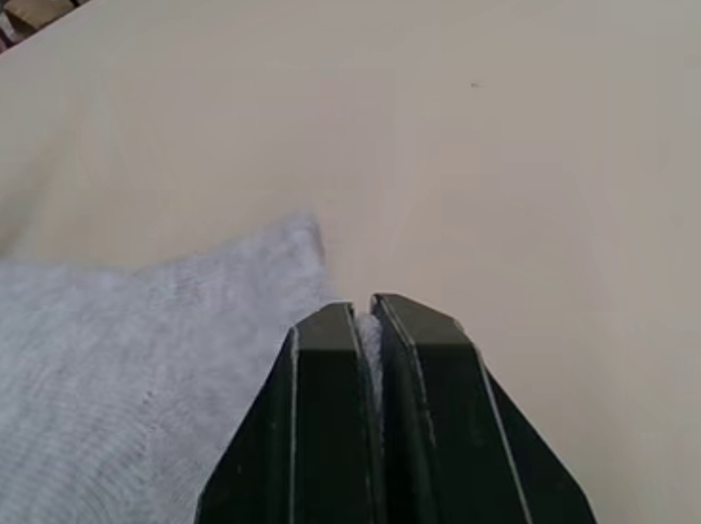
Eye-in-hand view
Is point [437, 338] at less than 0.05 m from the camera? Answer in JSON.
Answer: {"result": false}
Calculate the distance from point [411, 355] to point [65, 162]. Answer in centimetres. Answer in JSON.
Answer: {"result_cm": 34.4}
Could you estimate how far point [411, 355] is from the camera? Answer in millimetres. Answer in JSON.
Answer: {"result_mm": 75}
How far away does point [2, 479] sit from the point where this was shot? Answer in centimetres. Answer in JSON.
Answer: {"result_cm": 13.6}
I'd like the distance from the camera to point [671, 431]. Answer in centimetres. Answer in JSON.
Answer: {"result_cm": 15.7}
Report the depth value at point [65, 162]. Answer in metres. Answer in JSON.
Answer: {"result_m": 0.377}
